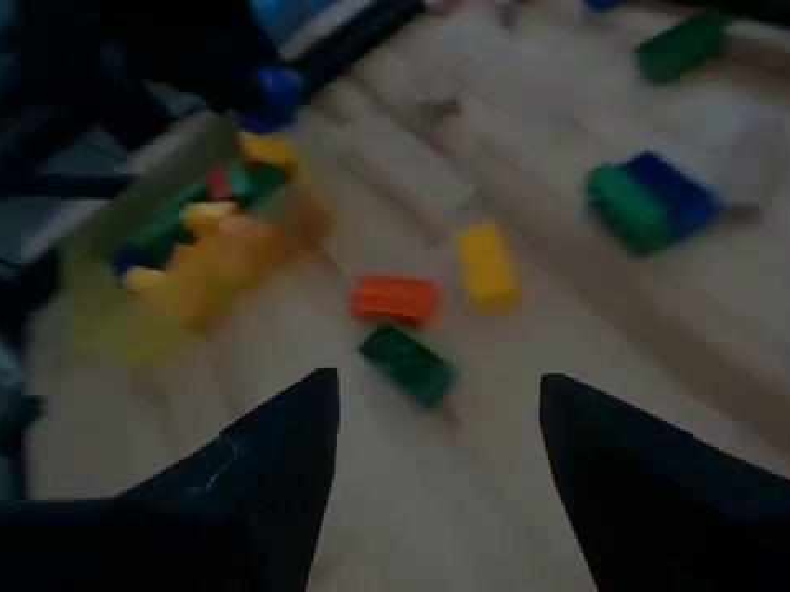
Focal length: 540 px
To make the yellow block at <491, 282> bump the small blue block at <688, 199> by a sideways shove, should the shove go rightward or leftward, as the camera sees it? rightward
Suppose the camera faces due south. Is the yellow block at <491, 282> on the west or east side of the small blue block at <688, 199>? east
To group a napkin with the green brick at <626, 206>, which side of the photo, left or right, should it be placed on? right
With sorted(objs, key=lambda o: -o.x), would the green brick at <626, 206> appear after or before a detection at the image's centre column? before
